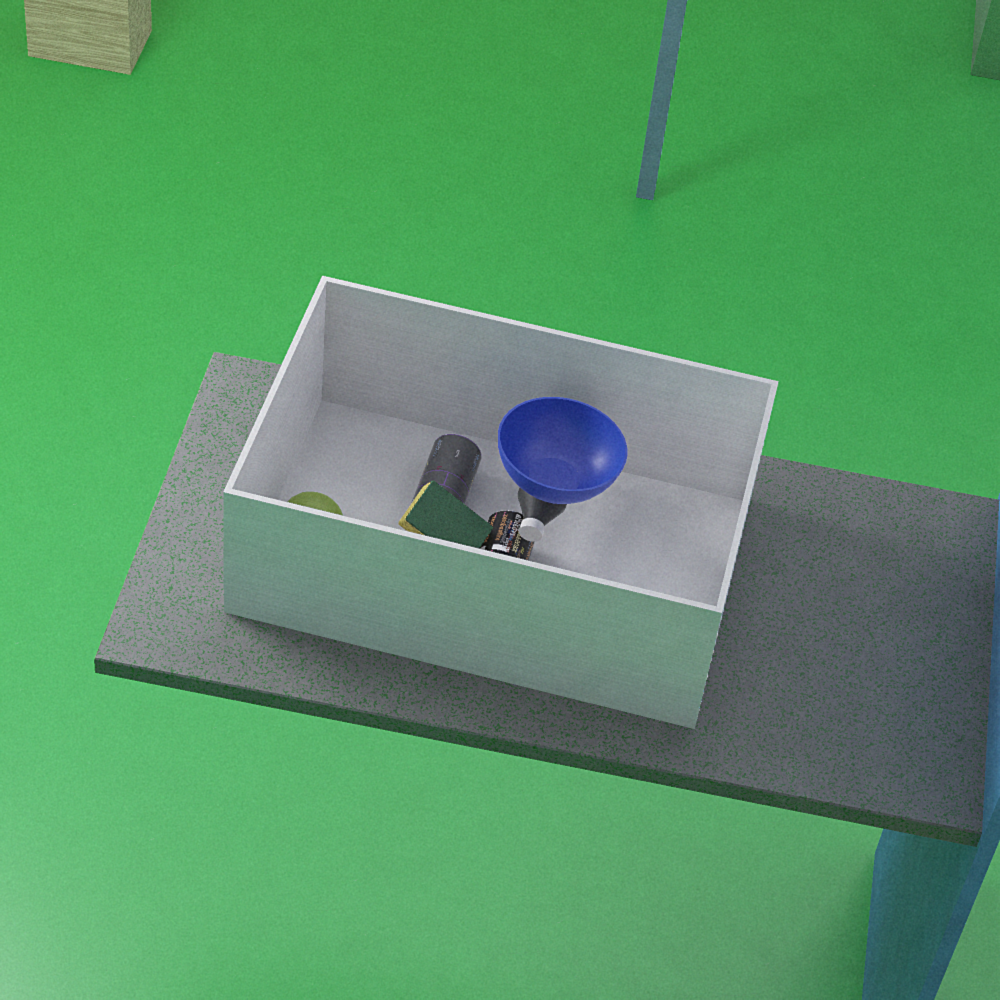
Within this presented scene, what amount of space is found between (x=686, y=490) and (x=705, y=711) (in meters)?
0.367

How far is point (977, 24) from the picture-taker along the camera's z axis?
5347 mm

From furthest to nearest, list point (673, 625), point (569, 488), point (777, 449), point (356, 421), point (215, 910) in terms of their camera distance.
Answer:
1. point (777, 449)
2. point (215, 910)
3. point (356, 421)
4. point (569, 488)
5. point (673, 625)

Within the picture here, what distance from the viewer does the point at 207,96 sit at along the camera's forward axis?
5.018m

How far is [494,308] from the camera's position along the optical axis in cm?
464.7

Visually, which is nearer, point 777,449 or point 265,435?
point 265,435

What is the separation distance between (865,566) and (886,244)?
6.206ft

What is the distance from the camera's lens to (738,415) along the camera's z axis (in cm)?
306.3

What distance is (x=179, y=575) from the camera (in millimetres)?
3004

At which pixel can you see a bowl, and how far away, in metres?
(561,449), 3.034 metres

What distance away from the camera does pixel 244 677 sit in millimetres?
2903

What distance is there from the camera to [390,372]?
3.162 metres

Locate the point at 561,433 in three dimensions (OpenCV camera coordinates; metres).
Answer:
(0.078, -0.084, 3.034)

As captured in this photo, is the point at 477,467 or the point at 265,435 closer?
the point at 265,435

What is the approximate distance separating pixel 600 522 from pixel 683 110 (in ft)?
7.198

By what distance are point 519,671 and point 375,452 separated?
0.423 m

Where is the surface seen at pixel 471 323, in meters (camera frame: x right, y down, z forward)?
(-0.037, -0.226, 3.063)

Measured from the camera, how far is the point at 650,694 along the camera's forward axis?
9.451 ft
